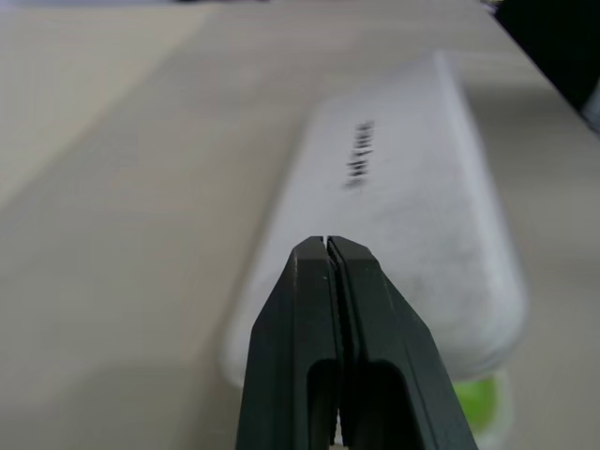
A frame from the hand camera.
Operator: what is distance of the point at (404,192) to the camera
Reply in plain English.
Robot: The distance between the lens and the point at (404,192) is 0.124 m.
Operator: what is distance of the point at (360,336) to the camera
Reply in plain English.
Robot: The distance between the lens and the point at (360,336) is 0.062 m.
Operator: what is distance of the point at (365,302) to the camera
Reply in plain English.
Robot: The distance between the lens and the point at (365,302) is 0.067 m.
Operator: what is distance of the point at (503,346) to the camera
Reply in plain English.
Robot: The distance between the lens and the point at (503,346) is 0.084 m.
